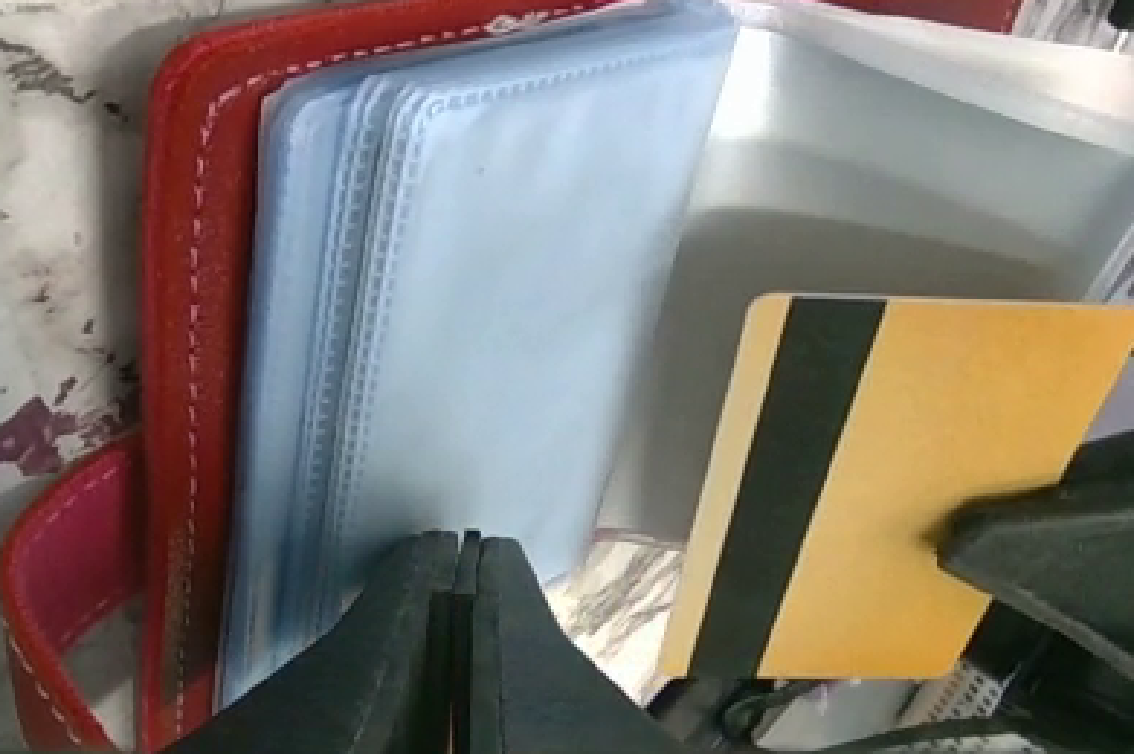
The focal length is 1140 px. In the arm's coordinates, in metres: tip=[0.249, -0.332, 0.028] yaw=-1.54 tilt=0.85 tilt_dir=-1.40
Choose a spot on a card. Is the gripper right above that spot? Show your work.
Card: at (909, 474)
Going straight down, the gripper lands at: (378, 502)
Offset right in the picture: about 0.060 m
Offset up in the picture: about -0.007 m (measured parallel to the ground, though from here the point appears above the landing spot)
Picture right, in the arm's axes = (cos(yaw), sin(yaw)) = (cos(-1.54), sin(-1.54)) = (0.031, -1.000)
Picture up, in the arm's axes = (-sin(yaw), cos(yaw)) = (1.000, 0.031)
Move = offset right * picture right + offset up * picture up = 0.060 * (0.031, -1.000) + (-0.007) * (1.000, 0.031) = (-0.005, -0.060) m
Goal = tip + move = (0.249, -0.332) + (-0.005, -0.060) = (0.244, -0.392) m
Distance to move = sqrt((-0.005)^2 + (-0.060)^2) = 0.060 m
Lined up (within 0.02 m)? 0.060 >= 0.02, so no
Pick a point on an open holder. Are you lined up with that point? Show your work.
Open holder: at (189, 262)
Going straight down, the gripper lands at: (378, 502)
Offset right in the picture: about -0.023 m
Offset up in the picture: about 0.058 m
Picture right, in the arm's axes = (cos(yaw), sin(yaw)) = (cos(-1.54), sin(-1.54)) = (0.031, -1.000)
Picture up, in the arm's axes = (-sin(yaw), cos(yaw)) = (1.000, 0.031)
Move = offset right * picture right + offset up * picture up = -0.023 * (0.031, -1.000) + 0.058 * (1.000, 0.031) = (0.057, 0.025) m
Goal = tip + move = (0.249, -0.332) + (0.057, 0.025) = (0.306, -0.307) m
Distance to move = sqrt(0.057^2 + 0.025^2) = 0.062 m
Lined up (within 0.02 m)? 0.062 >= 0.02, so no
